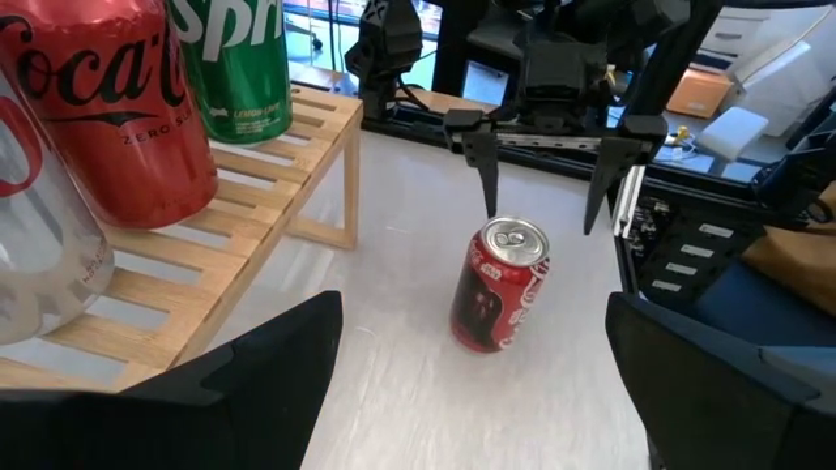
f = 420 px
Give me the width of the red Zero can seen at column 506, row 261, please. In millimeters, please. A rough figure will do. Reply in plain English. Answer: In reality, the red Zero can seen at column 506, row 261 is 62 millimetres wide.
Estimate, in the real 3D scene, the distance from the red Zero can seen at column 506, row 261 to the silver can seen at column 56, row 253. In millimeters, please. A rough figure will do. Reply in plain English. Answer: The distance of the red Zero can seen at column 506, row 261 from the silver can seen at column 56, row 253 is about 252 millimetres.
